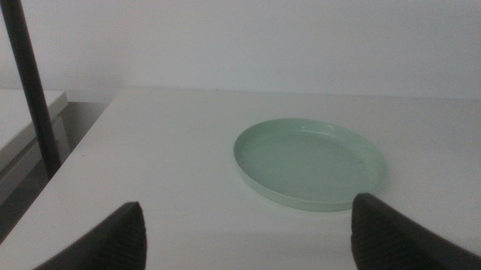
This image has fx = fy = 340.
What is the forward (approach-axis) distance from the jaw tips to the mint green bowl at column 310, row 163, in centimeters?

28.5 cm

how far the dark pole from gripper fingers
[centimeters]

36.6 cm

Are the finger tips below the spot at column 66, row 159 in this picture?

yes

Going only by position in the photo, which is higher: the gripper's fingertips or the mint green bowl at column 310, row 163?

the mint green bowl at column 310, row 163

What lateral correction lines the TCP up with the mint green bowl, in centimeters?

right 8.4 cm

